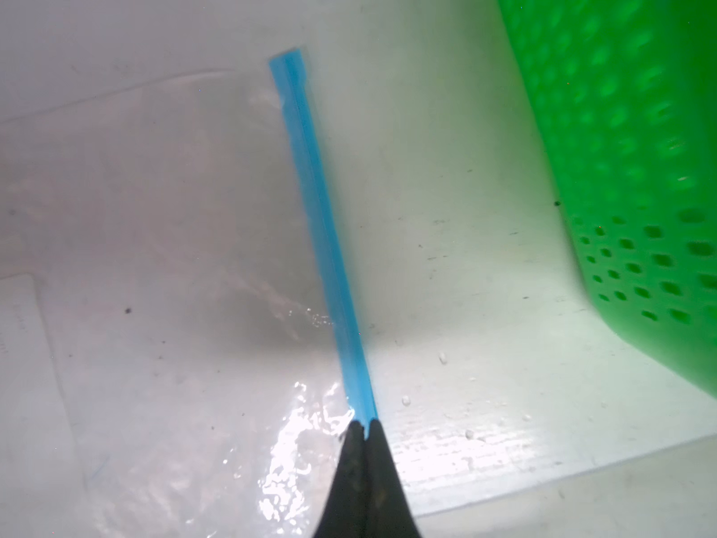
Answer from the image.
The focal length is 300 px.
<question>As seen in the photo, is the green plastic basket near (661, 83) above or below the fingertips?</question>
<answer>above</answer>
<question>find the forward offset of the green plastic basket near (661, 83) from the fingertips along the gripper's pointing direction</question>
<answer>14 millimeters</answer>
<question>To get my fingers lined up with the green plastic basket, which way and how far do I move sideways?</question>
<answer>right 66 millimeters</answer>
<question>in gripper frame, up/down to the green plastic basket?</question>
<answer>up 91 millimeters</answer>
